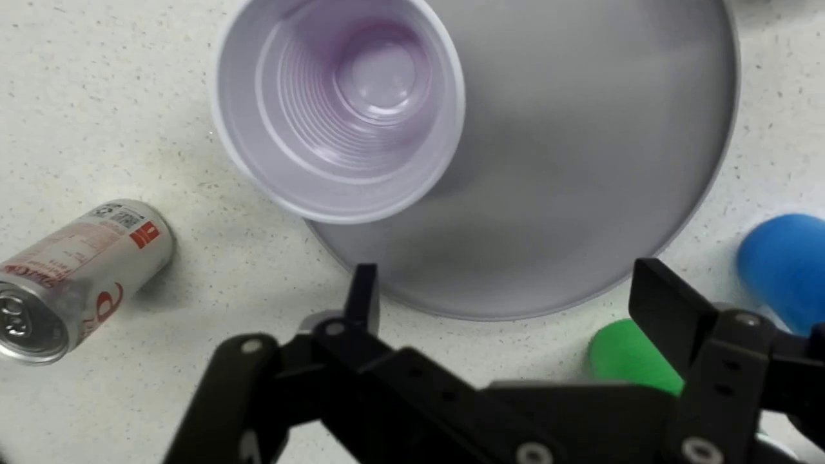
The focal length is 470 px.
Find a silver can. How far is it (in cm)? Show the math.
Location: (69, 279)
Edge pixels: (51, 234), (103, 321)
Span in pixels = sqrt((103 - 51)^2 + (321 - 234)^2) = 101 px
Real span ≈ 5.7 cm
Depth = focal length * real span / span in pixels = 470 * 5.7 / 101 = 26.5 cm
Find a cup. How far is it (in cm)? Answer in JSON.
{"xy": [339, 82], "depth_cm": 27.8}
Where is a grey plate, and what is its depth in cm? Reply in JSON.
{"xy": [602, 78], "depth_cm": 27.2}
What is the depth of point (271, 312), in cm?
35.7
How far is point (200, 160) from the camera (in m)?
0.31
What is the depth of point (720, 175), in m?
0.30
